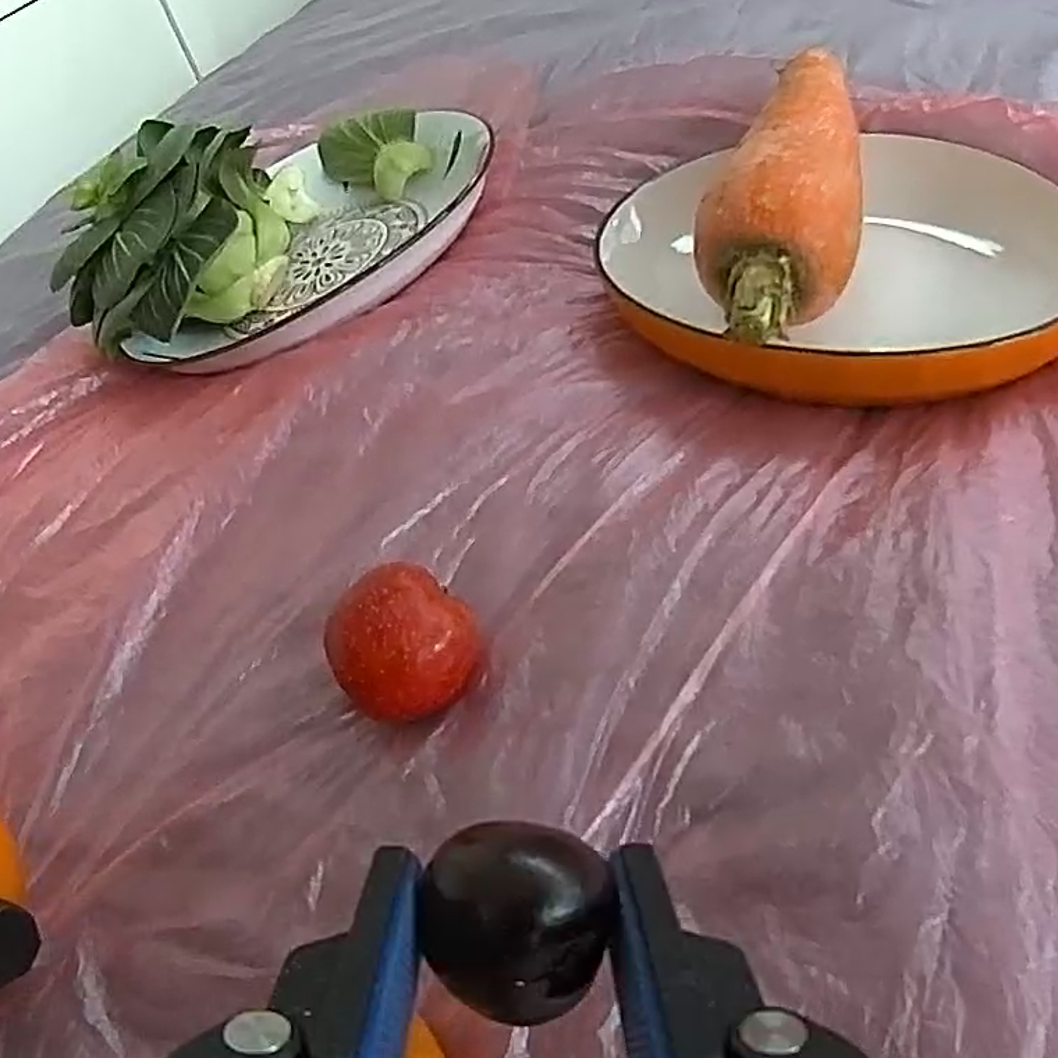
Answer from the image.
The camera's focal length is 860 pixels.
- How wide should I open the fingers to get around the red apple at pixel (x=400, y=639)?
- Roughly 3.4 centimetres.
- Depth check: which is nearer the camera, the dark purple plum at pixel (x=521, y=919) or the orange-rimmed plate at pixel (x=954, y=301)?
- The dark purple plum, by the look of it.
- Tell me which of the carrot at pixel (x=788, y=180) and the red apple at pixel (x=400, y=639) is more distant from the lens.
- I'd go with the carrot.
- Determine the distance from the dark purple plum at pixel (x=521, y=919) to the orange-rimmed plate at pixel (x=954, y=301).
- Somewhere around 21.8 centimetres.
